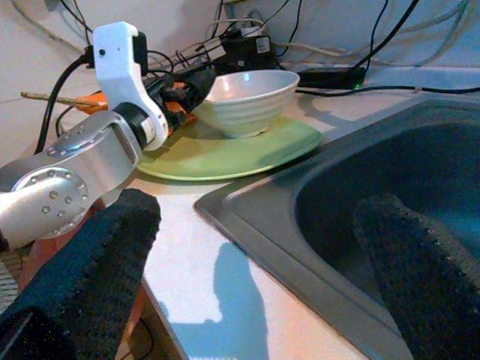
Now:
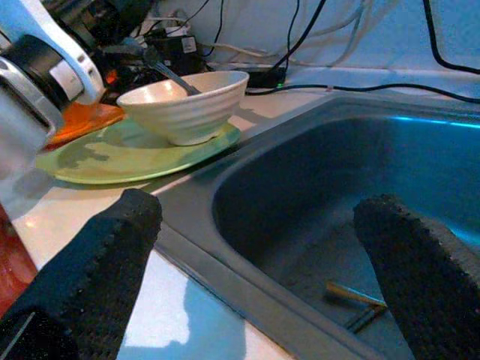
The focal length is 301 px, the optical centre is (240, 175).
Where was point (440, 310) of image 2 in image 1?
on the gripper
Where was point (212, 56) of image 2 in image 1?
[286, 56]
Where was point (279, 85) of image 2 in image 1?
[357, 87]
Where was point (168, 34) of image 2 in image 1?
[244, 34]
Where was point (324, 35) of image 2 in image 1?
[413, 32]
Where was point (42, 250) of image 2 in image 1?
hidden
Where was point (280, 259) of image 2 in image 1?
[353, 269]
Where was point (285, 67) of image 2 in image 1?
[366, 67]
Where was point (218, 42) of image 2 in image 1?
[293, 42]
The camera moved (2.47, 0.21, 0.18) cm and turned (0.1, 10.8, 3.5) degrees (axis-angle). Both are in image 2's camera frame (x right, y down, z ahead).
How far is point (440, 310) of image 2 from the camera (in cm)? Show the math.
Match in image 1: it moves with the camera, so can't triangulate
Depth by eye ≈ 6.6 cm
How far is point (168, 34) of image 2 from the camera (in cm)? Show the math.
Match in image 1: (244, 34)
Lens distortion: small
With the camera's turn undone = (244, 34) rotated by (-0.1, -10.8, -3.5) degrees = (178, 34)
Parallax in x = 178 - 168 = 10 px
Pixels from centre = 178 - 240 = -62 px
Depth = (focal length · move right - pixels from centre · move ahead) / parallax = (301 · 2.47 - (-62) · 0.18) / 10 = (743.47 - (-11.16)) / 10 = 754.63 / 10 = 75.5 cm
